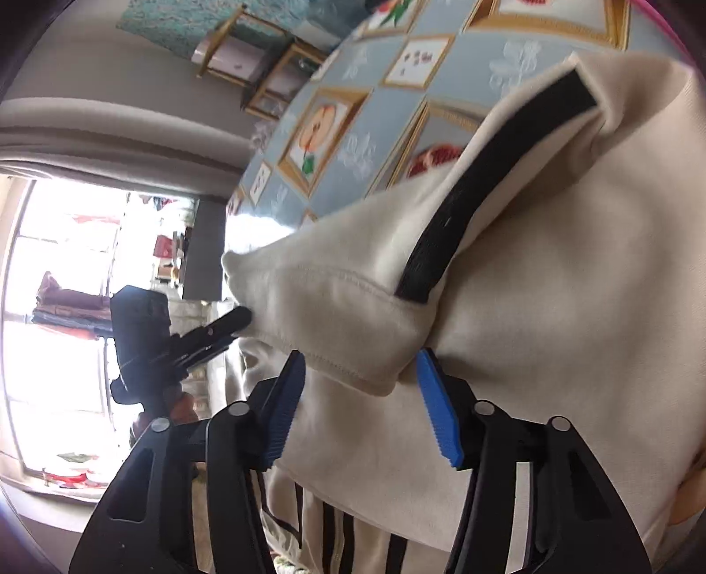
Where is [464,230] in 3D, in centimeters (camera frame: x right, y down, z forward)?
(4.7, -2.7, 11.6)

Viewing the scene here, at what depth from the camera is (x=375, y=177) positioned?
205 mm

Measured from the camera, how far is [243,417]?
7.2 cm

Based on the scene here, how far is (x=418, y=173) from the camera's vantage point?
0.173 meters

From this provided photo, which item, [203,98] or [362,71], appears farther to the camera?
[203,98]

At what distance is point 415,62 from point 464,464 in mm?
283

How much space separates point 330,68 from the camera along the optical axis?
0.287 m

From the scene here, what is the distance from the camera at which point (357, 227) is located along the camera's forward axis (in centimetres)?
16.6

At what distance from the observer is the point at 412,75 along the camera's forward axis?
0.182 metres

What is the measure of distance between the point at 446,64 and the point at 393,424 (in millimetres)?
264

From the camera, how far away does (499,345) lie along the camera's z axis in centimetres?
11.0

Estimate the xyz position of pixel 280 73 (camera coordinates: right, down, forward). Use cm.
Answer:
(-47.7, -127.7, 117.2)

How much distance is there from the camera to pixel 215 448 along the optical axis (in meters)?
0.057

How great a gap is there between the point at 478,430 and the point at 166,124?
5.688 ft

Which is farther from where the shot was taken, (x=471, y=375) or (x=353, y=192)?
(x=353, y=192)

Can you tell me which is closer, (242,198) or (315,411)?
(315,411)

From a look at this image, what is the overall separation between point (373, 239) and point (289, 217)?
0.171 meters
